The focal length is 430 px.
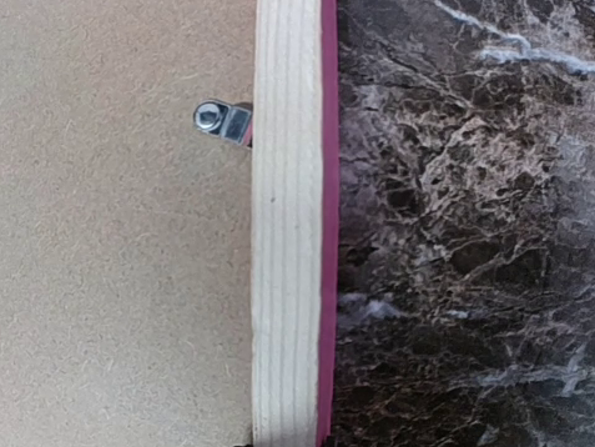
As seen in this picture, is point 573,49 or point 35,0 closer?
point 573,49

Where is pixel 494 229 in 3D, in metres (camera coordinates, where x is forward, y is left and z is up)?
(0.091, -0.045, -0.001)

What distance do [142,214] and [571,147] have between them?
0.345 ft

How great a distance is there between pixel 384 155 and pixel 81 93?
3.28 inches

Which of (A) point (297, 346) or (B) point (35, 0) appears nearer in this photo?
(A) point (297, 346)

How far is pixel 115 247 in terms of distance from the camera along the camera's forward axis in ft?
0.335

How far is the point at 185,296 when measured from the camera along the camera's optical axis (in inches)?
3.89

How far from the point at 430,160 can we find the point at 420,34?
3.2cm

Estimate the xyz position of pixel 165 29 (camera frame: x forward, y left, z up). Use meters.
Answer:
(0.100, 0.034, 0.051)

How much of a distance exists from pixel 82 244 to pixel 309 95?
71 mm

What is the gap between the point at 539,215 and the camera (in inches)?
3.45

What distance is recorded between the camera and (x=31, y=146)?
109mm

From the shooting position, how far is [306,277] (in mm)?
79

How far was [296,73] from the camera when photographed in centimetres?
8.3

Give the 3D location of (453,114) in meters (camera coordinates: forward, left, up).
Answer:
(0.093, -0.036, 0.026)

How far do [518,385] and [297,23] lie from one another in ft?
0.315

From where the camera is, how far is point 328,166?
87 mm

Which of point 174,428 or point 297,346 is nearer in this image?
point 297,346

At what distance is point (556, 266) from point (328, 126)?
2.41 inches

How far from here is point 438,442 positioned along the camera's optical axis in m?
0.093

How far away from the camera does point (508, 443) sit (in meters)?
0.088
